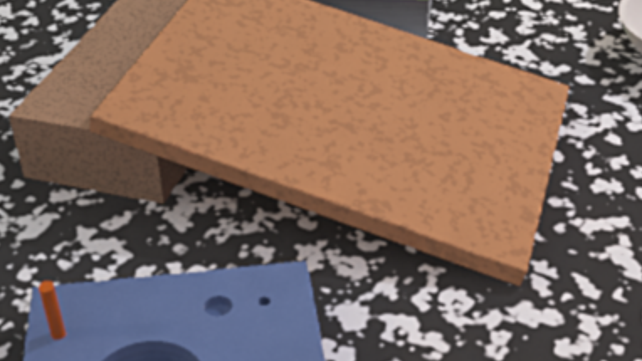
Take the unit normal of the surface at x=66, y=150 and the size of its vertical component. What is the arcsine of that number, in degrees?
0
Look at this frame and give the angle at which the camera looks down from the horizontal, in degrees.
37
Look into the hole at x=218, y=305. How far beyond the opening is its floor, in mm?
4
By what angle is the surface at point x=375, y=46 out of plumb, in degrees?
78
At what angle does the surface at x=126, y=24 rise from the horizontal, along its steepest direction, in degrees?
0
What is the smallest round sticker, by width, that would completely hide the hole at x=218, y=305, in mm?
10
